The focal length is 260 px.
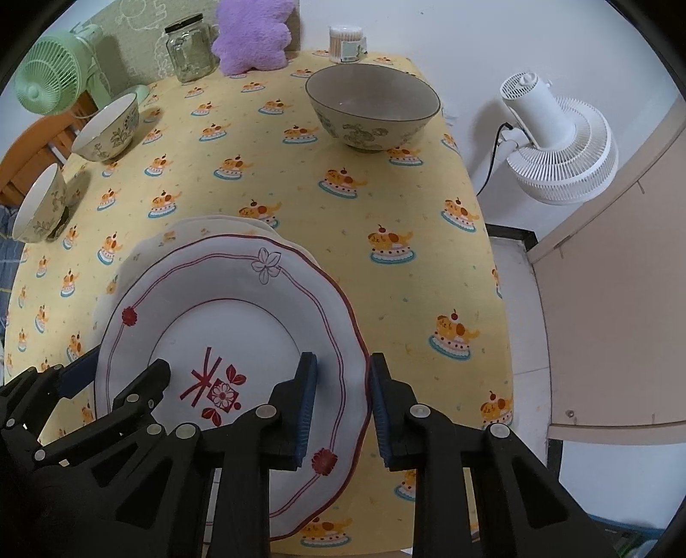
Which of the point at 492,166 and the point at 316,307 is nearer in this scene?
the point at 316,307

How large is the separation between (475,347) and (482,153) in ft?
2.260

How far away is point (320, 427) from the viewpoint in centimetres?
11.6

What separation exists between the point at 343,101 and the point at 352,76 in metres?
0.033

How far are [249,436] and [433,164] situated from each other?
0.285 m

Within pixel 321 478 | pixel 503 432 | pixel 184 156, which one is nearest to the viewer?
pixel 503 432

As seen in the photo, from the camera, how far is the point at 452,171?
0.247 metres

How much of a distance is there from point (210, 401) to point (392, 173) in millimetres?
247

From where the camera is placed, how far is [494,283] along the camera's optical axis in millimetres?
207

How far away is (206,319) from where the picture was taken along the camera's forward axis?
148mm

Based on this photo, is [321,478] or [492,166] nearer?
[321,478]

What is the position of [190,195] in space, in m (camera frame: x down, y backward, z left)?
(-0.099, -0.223, 0.153)

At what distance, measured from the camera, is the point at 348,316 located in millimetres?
126

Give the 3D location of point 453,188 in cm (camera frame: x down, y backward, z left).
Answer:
(-10.8, -23.9, -11.6)

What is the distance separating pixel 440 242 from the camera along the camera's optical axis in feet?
0.709

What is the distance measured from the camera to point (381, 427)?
0.083m

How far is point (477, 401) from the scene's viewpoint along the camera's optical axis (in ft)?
0.571
